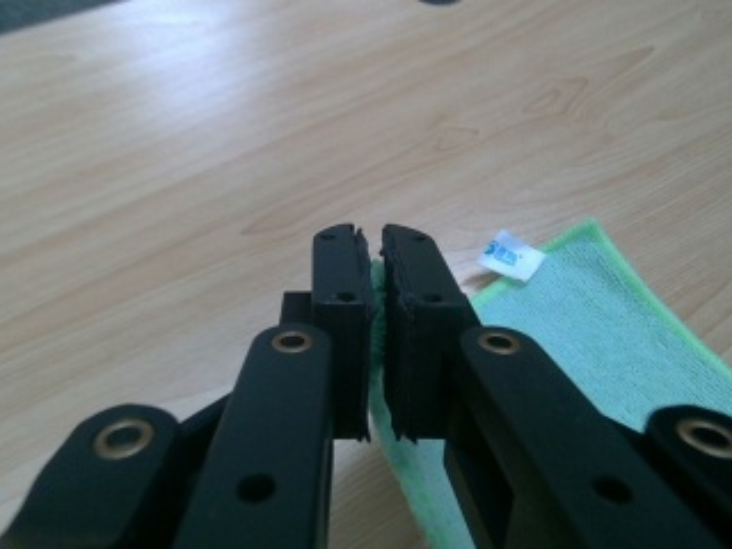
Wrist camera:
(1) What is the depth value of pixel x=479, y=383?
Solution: From where the picture was taken, pixel x=479, y=383 is about 7.1 centimeters away.
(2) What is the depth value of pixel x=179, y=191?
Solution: From where the picture was taken, pixel x=179, y=191 is about 25.4 centimeters away.
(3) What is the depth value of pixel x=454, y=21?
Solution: From where the picture was taken, pixel x=454, y=21 is about 35.0 centimeters away.
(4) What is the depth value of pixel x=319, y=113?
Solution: From where the picture was taken, pixel x=319, y=113 is about 29.2 centimeters away.
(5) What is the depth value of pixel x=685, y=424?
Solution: From where the picture was taken, pixel x=685, y=424 is about 6.5 centimeters away.
